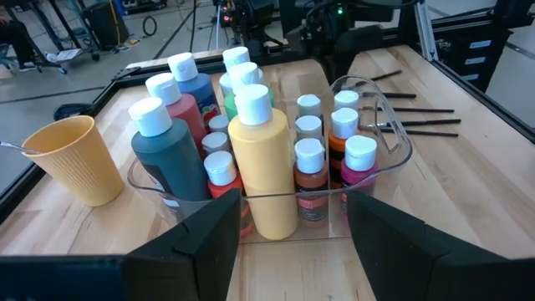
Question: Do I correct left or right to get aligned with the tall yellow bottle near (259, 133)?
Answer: left

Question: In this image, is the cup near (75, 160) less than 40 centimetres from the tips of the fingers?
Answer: Yes.

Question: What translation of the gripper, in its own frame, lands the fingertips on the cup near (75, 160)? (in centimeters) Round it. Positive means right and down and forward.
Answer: [-24, 6, 19]

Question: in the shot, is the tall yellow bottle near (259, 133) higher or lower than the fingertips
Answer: Higher.

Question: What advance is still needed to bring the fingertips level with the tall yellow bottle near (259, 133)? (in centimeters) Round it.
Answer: 10

